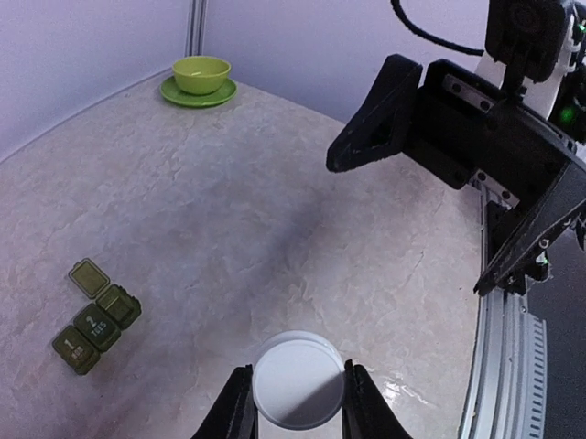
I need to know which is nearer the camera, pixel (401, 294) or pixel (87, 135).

Pixel (401, 294).

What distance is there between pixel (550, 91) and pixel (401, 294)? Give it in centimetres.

27.8cm.

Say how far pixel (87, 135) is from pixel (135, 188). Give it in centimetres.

17.0cm.

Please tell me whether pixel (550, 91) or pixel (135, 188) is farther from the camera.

Pixel (135, 188).

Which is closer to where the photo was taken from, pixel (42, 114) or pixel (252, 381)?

Pixel (252, 381).

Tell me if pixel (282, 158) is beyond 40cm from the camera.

Yes.

